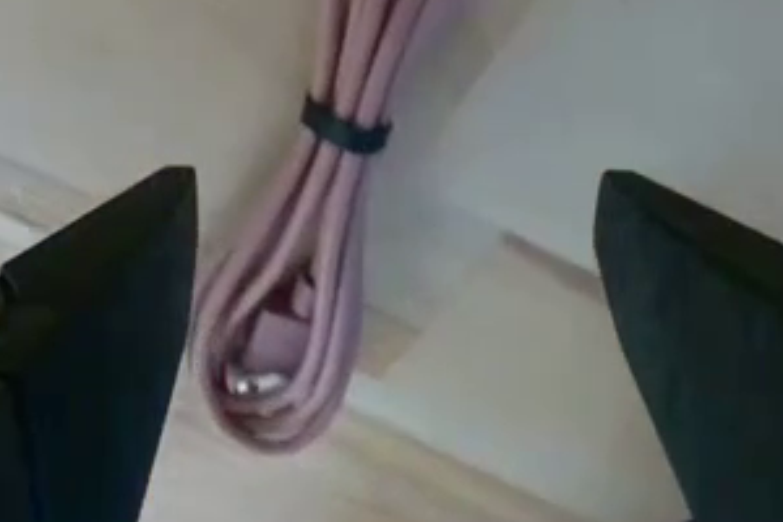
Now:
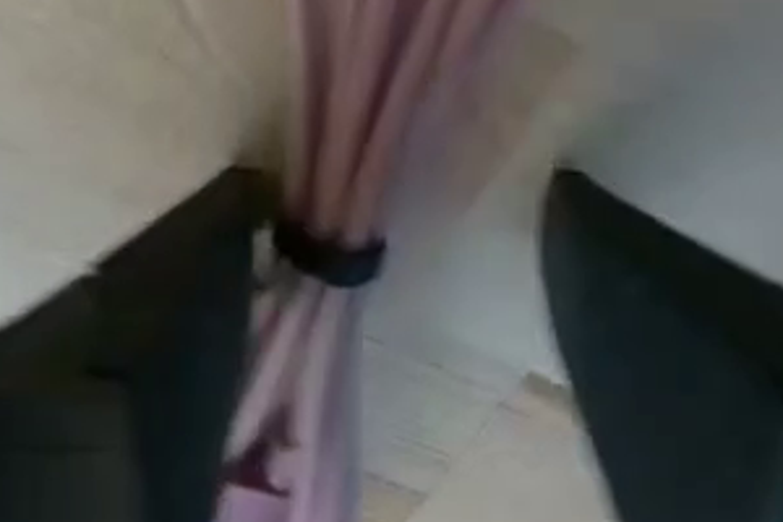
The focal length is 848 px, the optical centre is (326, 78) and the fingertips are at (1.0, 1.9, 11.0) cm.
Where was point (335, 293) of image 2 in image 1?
[349, 160]
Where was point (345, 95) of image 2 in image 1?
[362, 9]
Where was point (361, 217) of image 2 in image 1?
[372, 104]
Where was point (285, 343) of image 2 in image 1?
[308, 201]
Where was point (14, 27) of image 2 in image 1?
out of view
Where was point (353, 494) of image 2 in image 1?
[357, 324]
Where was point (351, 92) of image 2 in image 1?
[367, 7]
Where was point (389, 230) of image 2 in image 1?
[395, 114]
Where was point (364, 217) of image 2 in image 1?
[374, 104]
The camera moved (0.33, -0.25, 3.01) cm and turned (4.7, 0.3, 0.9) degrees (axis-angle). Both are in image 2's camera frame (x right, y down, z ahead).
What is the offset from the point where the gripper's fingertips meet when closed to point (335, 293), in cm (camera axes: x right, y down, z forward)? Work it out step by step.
Same point in image 1: (349, 160)
Lens distortion: small
Corrected for the turn = (349, 160) rotated by (-4.7, -0.3, -0.9) degrees = (347, 231)
Parallax in y = 231 - 293 = -62 px
Pixels from centre = 231 - 78 = 153 px
Depth = (focal length * move down - pixels from centre * move ahead) / parallax = (848 * (-0.25) - 153 * 3.01) / (-62) = (-212 - 460.53) / (-62) = -672.53 / (-62) = 10.8 cm
Right of the camera = (x - centre x) * depth / focal length = (335 - 326) * 10.8 / 848 = 0.1 cm
Down from the camera = (y - centre y) * depth / focal length = (293 - 78) * 10.8 / 848 = 2.7 cm
Offset = (right, down, depth) - fingertips = (0.1, 2.7, 10.8) - (1.0, 1.9, 11.0) = (-0.9, 0.8, -0.2) cm
Between the fingers? yes
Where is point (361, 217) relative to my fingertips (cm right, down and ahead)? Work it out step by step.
Same point in image 1: (372, 104)
Lens distortion: small
Corrected for the turn = (372, 104) rotated by (-4.7, -0.3, -0.9) degrees = (369, 173)
Parallax in y = 173 - 217 = -44 px
Pixels from centre = 173 - 78 = 95 px
Depth = (focal length * move down - pixels from centre * move ahead) / parallax = (848 * (-0.25) - 95 * 3.01) / (-44) = (-212 - 285.95) / (-44) = -497.95 / (-44) = 11.3 cm
Right of the camera = (x - centre x) * depth / focal length = (361 - 326) * 11.3 / 848 = 0.5 cm
Down from the camera = (y - centre y) * depth / focal length = (217 - 78) * 11.3 / 848 = 1.9 cm
Offset = (right, down, depth) - fingertips = (0.5, 1.9, 11.3) - (1.0, 1.9, 11.0) = (-0.5, 0.0, 0.3) cm
Between the fingers? yes
